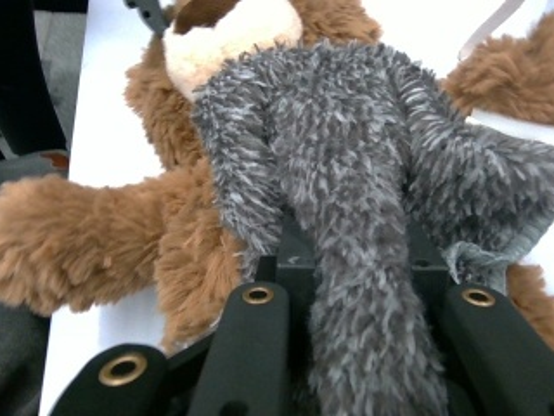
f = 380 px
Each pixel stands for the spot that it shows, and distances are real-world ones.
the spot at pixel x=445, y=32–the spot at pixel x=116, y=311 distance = 33.6cm
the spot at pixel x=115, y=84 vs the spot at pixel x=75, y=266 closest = the spot at pixel x=75, y=266
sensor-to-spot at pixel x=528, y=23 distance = 32.3cm
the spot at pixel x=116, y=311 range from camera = 20.3cm
